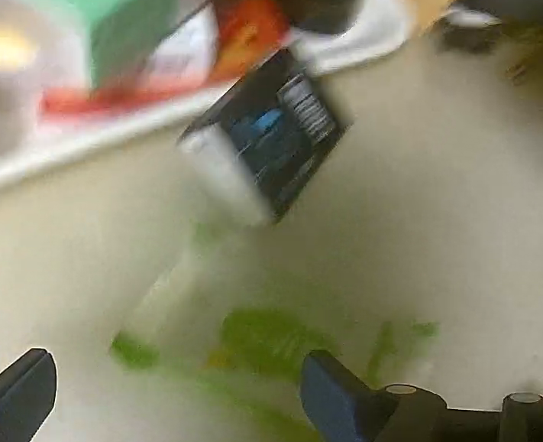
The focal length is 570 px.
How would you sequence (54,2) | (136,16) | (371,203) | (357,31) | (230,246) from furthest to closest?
(357,31), (371,203), (230,246), (136,16), (54,2)

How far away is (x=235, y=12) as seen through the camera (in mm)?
312

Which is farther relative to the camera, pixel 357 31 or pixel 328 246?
pixel 357 31

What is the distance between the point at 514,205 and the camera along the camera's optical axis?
296 millimetres

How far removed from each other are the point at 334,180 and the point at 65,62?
0.458 feet

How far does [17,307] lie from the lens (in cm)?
21.3

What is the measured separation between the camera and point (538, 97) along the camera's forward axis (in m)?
0.354

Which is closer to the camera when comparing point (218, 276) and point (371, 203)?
point (218, 276)

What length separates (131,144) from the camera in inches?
10.47

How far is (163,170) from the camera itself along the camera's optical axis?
0.262 meters

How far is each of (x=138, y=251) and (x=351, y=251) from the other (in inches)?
3.79

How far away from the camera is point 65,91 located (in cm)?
24.4

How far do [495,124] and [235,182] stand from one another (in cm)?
18.6

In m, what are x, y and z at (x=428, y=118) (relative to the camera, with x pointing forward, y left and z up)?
(0.320, -0.093, 0.059)

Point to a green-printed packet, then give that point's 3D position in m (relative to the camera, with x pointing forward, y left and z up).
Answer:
(260, 341), at (0.227, 0.004, -0.049)

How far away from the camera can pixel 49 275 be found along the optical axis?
223 millimetres

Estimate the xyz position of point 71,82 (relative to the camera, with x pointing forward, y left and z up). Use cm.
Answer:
(23.0, 8.5, 6.1)

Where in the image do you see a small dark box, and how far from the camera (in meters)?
(268,134), 0.242 meters

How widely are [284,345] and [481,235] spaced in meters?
0.124
